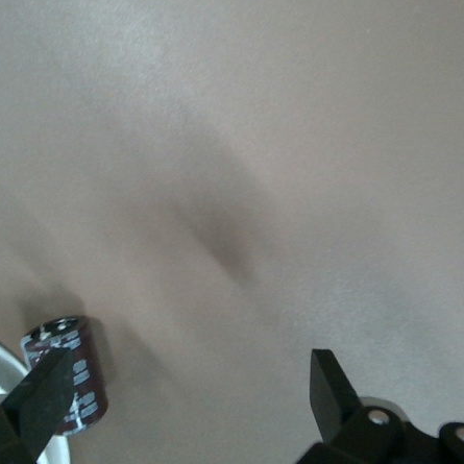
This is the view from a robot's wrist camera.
### How much should the hand move up or down, in its own frame, to line up with the electrolytic capacitor at <94, 377>? Measure in centimetres.
1.3 centimeters down

### How much further along its pointing direction must the tool tip go to reach the level of the electrolytic capacitor at <94, 377>? Measure in centimetres.
2.0 centimeters

### Lateral offset direction of the electrolytic capacitor at <94, 377> relative to the TCP: left or right?
left

